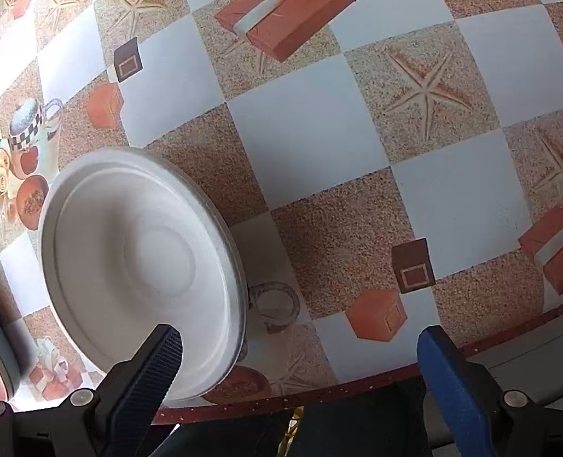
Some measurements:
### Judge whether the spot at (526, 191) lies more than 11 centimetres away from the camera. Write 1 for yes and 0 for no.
1

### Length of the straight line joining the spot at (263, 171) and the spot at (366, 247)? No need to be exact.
7 centimetres

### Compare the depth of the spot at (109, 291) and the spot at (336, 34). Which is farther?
The spot at (109, 291)

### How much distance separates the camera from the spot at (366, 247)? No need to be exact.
18 centimetres

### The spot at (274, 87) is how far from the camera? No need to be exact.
17 centimetres

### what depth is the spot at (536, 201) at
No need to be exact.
15 centimetres

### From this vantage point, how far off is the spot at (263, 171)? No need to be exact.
18 centimetres

